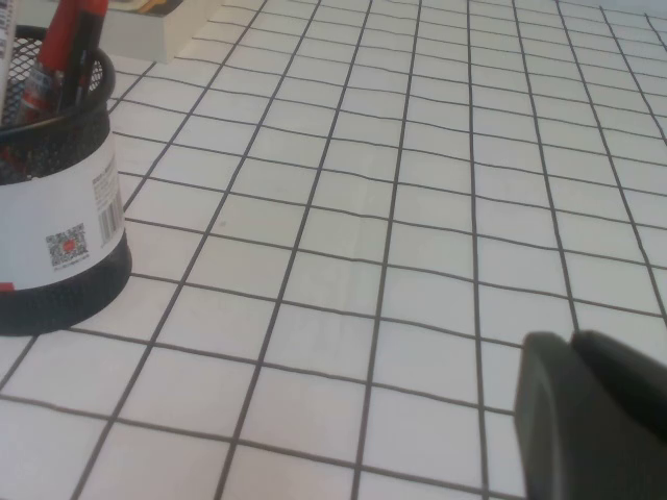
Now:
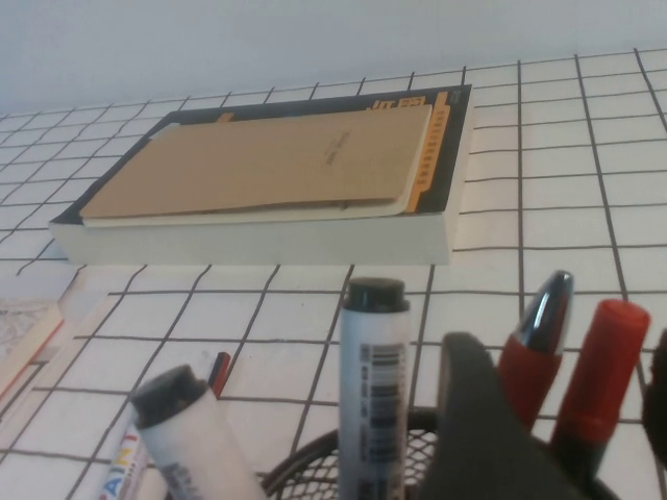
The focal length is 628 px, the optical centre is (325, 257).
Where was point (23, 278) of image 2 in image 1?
out of view
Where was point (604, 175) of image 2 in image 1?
[305, 38]
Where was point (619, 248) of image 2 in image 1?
[285, 77]
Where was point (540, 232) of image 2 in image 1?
[241, 59]
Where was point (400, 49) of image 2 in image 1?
out of view
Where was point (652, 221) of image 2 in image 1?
[316, 67]
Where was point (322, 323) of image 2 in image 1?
hidden
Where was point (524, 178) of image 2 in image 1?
[250, 28]
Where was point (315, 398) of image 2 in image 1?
hidden
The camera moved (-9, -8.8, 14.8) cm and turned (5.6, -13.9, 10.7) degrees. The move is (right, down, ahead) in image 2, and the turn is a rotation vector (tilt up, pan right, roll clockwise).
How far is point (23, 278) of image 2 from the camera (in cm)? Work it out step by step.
In image 1: out of view, so can't triangulate
Depth ≈ 43.6 cm
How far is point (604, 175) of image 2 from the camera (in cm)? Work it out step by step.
In image 1: (305, 38)
Lens distortion: small
Without the rotation = (305, 38) rotated by (-5.6, 13.9, -10.7) degrees = (422, 95)
Disparity in x = 422 − 604 = -182 px
Pixels from centre = 422 − 325 = 97 px
Depth = (focal length × move right − pixels from centre × move ahead) / disparity = (628 × (-9) − 97 × 14.8) / (-182) = (-5652 − 1435.6) / (-182) = -7087.6 / (-182) = 38.9 cm
